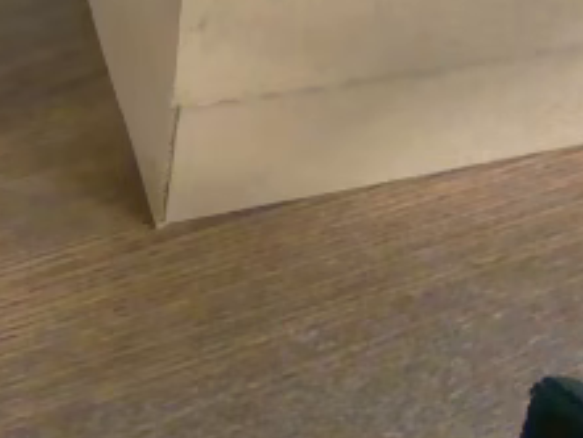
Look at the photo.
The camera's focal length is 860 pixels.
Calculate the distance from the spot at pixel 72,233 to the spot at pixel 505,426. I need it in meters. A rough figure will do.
Around 0.12 meters.
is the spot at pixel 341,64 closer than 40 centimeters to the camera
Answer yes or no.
Yes
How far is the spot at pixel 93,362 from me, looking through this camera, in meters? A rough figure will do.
That's 0.22 meters.
